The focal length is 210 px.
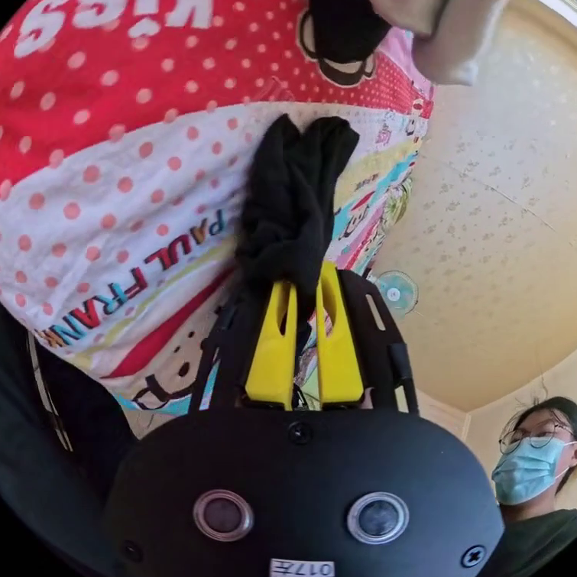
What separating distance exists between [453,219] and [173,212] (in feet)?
5.640

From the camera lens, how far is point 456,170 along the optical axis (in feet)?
3.297

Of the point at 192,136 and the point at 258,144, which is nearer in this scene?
the point at 192,136

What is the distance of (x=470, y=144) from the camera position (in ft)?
2.753

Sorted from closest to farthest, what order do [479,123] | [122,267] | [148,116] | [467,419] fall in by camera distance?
[148,116] → [122,267] → [479,123] → [467,419]

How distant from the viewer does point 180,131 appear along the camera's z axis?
4.00 inches

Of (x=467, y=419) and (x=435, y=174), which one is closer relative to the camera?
(x=435, y=174)

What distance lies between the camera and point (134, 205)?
10.6cm

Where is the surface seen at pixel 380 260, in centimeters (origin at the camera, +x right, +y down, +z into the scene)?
(83.1, -24.6, 181.0)

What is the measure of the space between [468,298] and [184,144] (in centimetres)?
211.6

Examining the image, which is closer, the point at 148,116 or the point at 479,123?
the point at 148,116

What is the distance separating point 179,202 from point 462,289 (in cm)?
204.0

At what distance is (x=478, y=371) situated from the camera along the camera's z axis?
178.2cm

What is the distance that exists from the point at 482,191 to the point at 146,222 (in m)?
1.718

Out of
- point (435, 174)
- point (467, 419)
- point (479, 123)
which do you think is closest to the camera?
point (479, 123)

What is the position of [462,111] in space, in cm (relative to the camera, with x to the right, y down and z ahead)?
(105.2, -107.2, 73.8)

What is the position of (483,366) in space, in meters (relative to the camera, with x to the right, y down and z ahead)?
(2.120, 0.945, 1.697)

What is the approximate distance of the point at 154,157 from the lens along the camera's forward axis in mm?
99

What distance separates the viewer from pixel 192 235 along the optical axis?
15.7 cm

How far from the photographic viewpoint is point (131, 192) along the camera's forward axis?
10.0cm

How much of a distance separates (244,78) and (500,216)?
1742mm

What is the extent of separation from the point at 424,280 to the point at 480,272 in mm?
499

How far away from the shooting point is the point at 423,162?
1.117m
